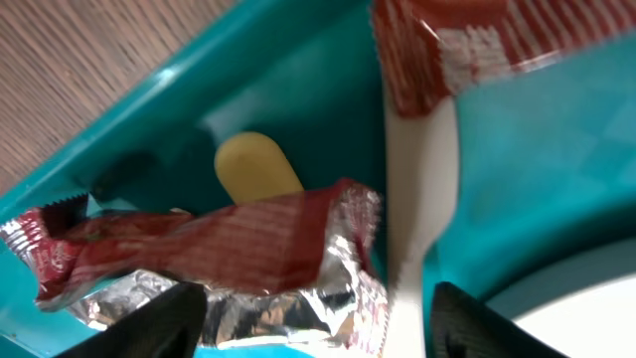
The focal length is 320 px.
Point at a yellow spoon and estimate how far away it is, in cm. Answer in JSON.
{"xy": [256, 169], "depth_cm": 10.3}
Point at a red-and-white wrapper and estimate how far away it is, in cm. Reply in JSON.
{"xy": [224, 250], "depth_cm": 9.5}
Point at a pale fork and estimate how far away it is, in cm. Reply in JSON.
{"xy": [422, 179], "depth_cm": 9.8}
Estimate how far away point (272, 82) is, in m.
0.094
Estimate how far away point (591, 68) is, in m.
0.082
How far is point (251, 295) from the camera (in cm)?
8.8
